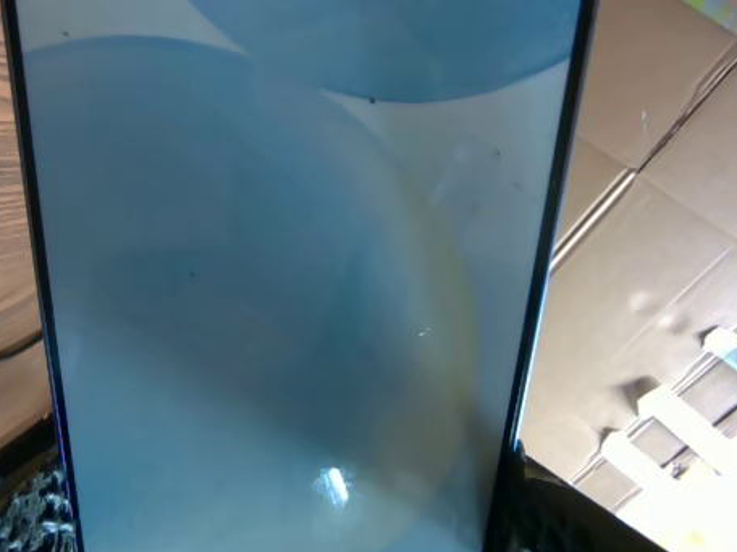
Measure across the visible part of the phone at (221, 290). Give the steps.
True span ≈ 6.9 cm
Endpoints: (41, 290), (542, 290)
Span in the image = 542 - 41 = 501 px
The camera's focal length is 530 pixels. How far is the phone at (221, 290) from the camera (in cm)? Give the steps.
Distance from the camera = focal length * true span / span in the image = 530 * 6.9 / 501 = 7.3 cm
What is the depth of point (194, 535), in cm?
8.4
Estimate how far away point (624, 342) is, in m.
0.90
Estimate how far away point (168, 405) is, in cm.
7.7
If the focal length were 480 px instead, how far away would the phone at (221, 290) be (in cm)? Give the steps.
Distance from the camera = focal length * true span / span in the image = 480 * 6.9 / 501 = 6.6 cm
